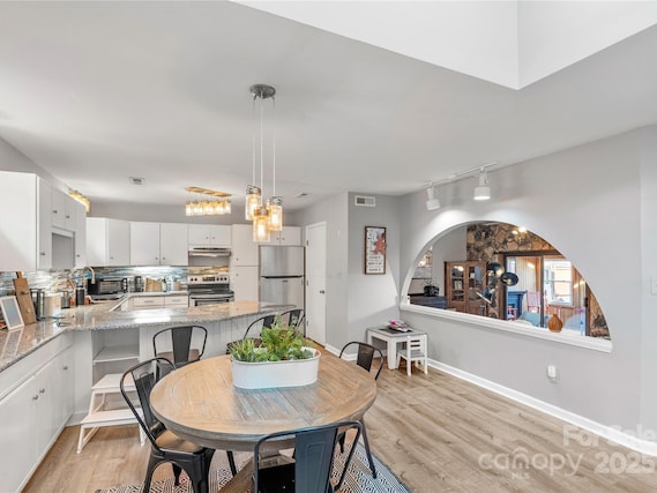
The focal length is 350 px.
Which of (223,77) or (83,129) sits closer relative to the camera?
(223,77)

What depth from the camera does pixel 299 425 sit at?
1.45 m

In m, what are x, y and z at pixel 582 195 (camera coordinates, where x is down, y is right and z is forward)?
(-0.45, 2.22, 3.22)

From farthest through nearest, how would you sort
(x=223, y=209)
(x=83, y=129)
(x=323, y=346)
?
(x=323, y=346), (x=223, y=209), (x=83, y=129)

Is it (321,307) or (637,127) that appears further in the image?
(321,307)

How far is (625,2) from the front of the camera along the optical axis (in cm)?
165

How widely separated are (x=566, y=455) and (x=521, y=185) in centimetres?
241

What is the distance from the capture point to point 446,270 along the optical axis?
276 inches

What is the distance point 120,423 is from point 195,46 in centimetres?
266

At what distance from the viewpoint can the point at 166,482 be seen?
89.3 inches

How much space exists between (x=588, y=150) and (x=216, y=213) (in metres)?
3.87

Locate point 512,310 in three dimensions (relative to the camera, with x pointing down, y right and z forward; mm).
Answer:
(1074, 3092, 6147)

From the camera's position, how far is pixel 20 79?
1.92 metres

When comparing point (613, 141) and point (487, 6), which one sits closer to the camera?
point (487, 6)

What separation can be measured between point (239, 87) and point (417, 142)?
1.64 m

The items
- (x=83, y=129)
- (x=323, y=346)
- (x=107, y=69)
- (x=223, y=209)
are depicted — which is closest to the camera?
(x=107, y=69)

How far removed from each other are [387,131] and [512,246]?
4.44 m

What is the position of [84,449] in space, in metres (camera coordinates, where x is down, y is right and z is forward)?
(1.54, -1.85, 2.61)

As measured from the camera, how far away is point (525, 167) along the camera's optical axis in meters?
3.68

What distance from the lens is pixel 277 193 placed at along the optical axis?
519 centimetres

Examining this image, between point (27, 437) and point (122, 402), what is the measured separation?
111 centimetres

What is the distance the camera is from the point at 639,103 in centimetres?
238

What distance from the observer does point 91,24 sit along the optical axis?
4.85ft
